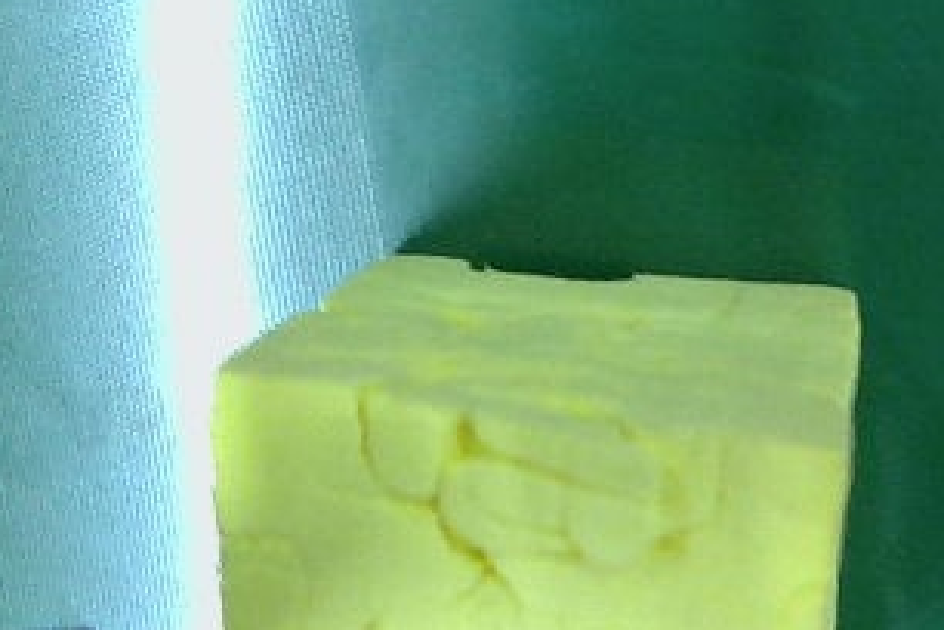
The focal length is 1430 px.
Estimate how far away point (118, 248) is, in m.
0.203
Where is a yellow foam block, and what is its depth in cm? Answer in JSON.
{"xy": [525, 511], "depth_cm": 13.4}
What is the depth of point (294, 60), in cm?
19.3
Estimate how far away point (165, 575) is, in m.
0.206
